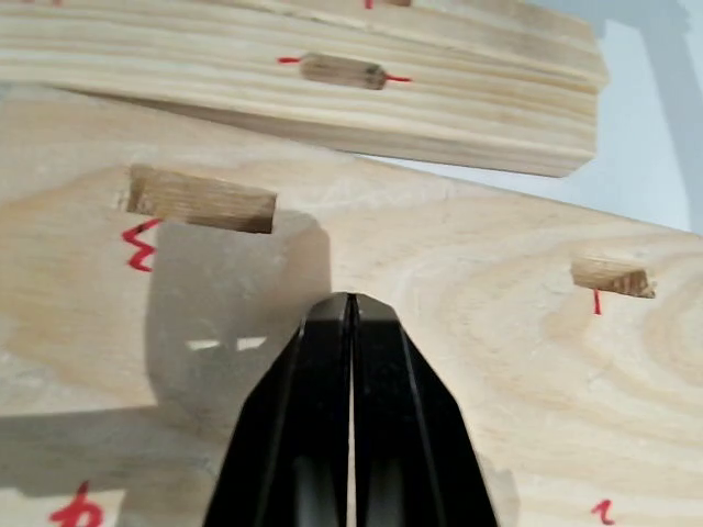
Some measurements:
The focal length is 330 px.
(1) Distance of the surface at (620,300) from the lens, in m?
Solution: 0.129 metres.
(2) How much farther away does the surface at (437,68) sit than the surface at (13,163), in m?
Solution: 0.054 metres.
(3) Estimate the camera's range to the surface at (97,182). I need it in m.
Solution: 0.097 metres.
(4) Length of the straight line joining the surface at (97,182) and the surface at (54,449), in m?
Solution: 0.072 metres.
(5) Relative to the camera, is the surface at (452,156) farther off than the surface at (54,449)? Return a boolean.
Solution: True
